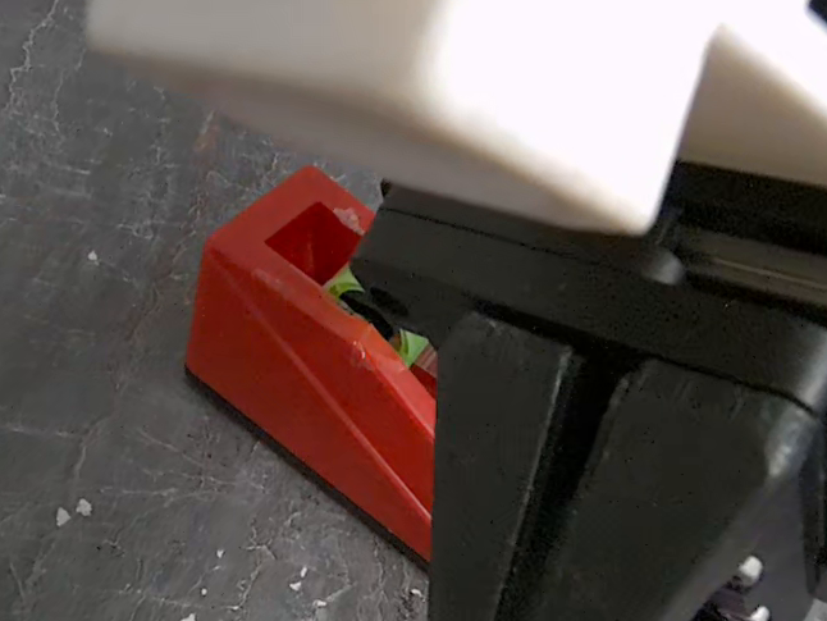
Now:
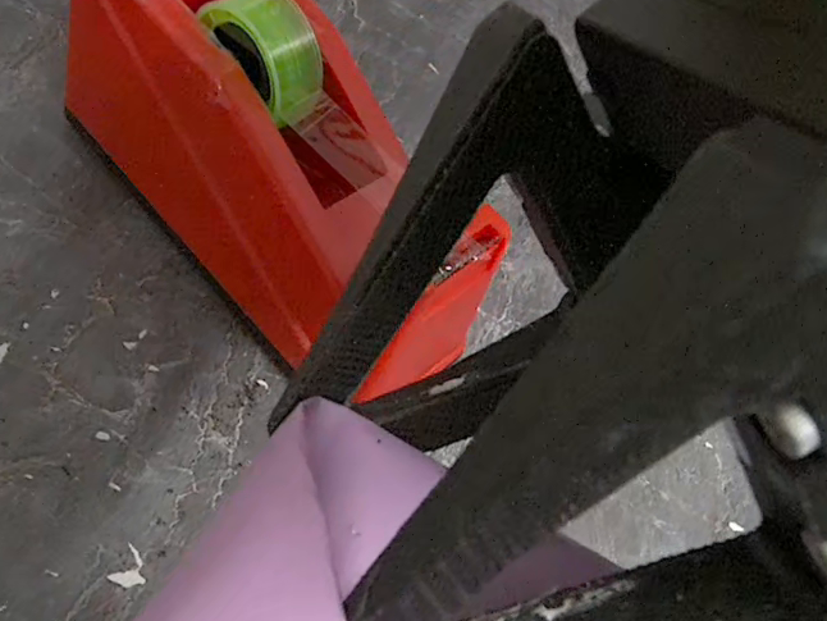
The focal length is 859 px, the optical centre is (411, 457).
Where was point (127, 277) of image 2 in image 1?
[275, 519]
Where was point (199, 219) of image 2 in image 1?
[338, 457]
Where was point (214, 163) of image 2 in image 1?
[357, 413]
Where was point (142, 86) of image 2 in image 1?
[279, 356]
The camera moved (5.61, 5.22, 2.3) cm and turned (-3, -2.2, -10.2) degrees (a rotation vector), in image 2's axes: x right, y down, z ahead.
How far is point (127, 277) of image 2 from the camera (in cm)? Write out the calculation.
Match in image 1: (275, 519)
Lens distortion: small, but non-square pixels can throw off triangulation
Depth ≈ 28.3 cm
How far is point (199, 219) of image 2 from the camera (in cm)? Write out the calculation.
Match in image 1: (338, 457)
Lens distortion: small, but non-square pixels can throw off triangulation
Depth ≈ 27.5 cm
